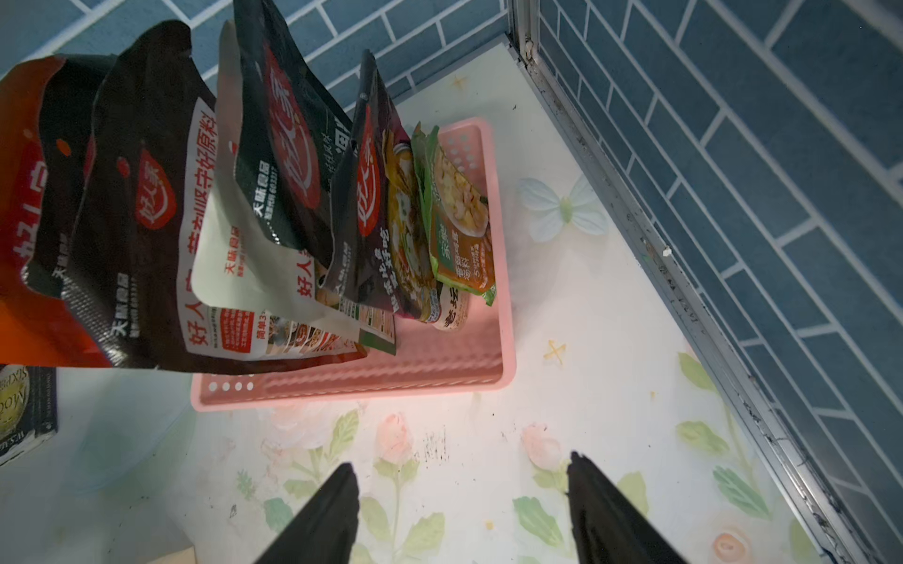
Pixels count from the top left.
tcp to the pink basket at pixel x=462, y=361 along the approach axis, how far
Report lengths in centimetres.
about 22.7 centimetres
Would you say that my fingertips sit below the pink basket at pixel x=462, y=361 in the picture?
yes
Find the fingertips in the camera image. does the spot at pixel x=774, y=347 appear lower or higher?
higher
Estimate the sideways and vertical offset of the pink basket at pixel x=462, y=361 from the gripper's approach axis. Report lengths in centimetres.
right by 0.5 centimetres; down by 13.8 centimetres
